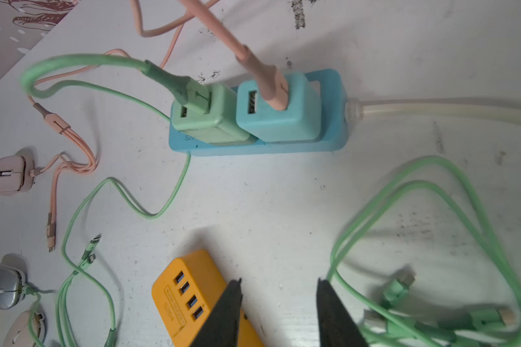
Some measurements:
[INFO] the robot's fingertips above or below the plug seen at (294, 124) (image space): below
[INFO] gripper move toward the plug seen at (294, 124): 7 millimeters to the right, then 56 millimeters up, then 47 millimeters forward
